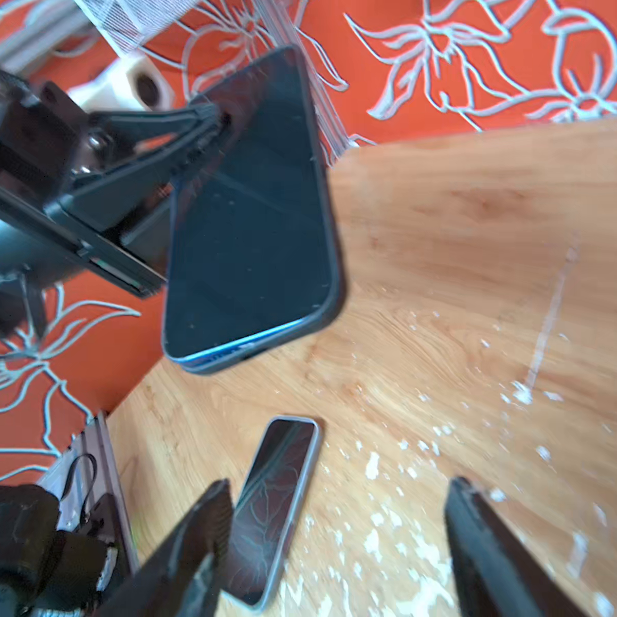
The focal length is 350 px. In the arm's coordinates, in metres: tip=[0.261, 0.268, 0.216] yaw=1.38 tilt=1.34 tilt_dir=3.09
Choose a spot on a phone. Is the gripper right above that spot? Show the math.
Phone: pixel (252, 214)
Spot straight below the gripper: (502, 613)
Offset right in the image: about -0.012 m
Offset up in the image: about 0.087 m
Image right, in the arm's axes = (cos(yaw), sin(yaw)) = (cos(1.38), sin(1.38)) = (0.190, 0.982)
Image up, in the arm's axes = (-sin(yaw), cos(yaw)) = (-0.982, 0.190)
Move = offset right * image right + offset up * image up = -0.012 * (0.190, 0.982) + 0.087 * (-0.982, 0.190) = (-0.088, 0.005) m
Goal = tip + move = (0.261, 0.268) + (-0.088, 0.005) = (0.173, 0.273) m
Length of the move = sqrt((-0.088)^2 + 0.005^2) = 0.088 m
Lined up (within 0.02 m)? 0.088 >= 0.02, so no
